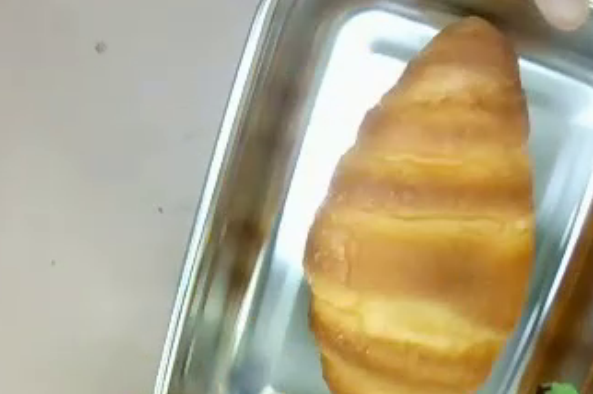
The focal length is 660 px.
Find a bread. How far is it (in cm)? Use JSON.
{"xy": [426, 242], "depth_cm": 17.8}
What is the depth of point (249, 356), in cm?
24.0
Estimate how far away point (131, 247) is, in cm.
23.9
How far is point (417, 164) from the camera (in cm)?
18.1
